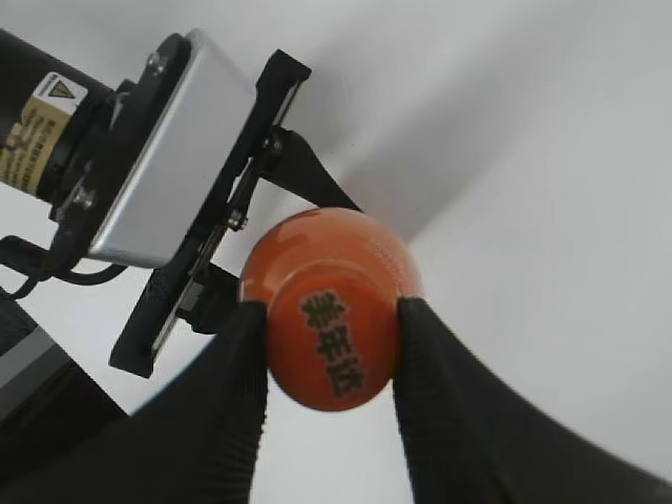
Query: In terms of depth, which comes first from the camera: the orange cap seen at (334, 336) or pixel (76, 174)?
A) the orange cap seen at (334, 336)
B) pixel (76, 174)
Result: A
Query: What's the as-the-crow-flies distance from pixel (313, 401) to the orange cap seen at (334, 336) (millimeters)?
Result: 15 mm
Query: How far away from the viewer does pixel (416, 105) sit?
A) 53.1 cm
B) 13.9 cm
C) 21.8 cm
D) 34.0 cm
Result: D
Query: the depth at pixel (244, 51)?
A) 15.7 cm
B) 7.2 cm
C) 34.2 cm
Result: C
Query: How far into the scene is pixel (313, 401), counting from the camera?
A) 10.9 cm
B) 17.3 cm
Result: A
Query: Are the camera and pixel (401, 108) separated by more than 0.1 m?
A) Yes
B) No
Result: A
